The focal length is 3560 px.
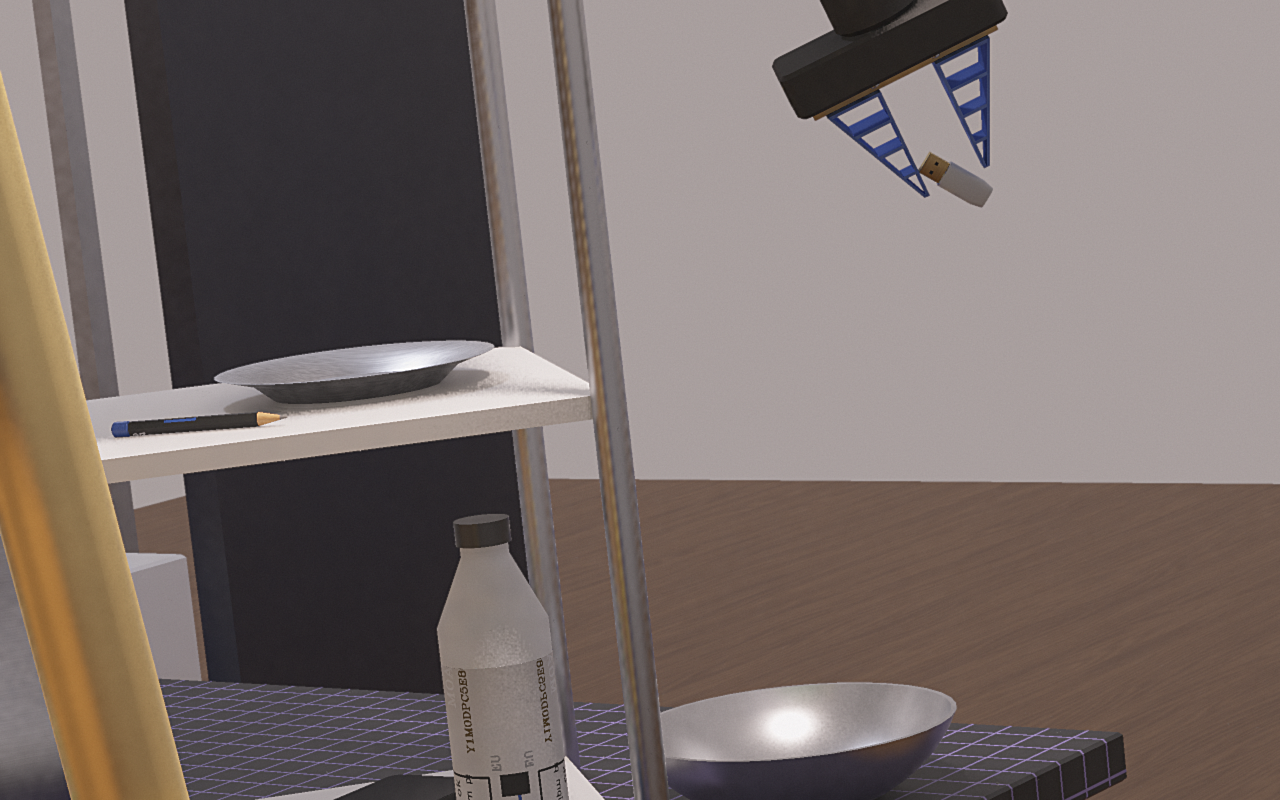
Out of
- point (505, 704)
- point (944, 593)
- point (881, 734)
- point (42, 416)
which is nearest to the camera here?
point (42, 416)

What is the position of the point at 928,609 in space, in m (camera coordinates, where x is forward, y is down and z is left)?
(5.811, 0.342, -0.472)

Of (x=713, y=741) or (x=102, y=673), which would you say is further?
(x=713, y=741)

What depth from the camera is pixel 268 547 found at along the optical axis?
4106 millimetres

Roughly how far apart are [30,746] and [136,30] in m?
1.913

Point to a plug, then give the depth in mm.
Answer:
(956,180), 1840 mm

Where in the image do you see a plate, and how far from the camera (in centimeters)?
[355,365], 204.2 centimeters

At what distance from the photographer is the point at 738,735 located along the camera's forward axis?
2.105 m

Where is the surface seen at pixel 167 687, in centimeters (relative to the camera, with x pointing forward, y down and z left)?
(257.3, 20.8, 34.2)

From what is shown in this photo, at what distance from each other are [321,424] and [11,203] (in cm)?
36.8

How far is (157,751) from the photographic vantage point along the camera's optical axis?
61.68 inches

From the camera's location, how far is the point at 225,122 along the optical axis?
13.306 ft

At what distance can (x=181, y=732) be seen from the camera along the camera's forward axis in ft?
7.908

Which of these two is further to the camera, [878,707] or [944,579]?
[944,579]

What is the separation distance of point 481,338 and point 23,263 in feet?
9.499

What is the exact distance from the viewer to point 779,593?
6092 millimetres

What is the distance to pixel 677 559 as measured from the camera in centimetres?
653.6

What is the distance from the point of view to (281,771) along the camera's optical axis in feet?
7.407

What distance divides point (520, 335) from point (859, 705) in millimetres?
299
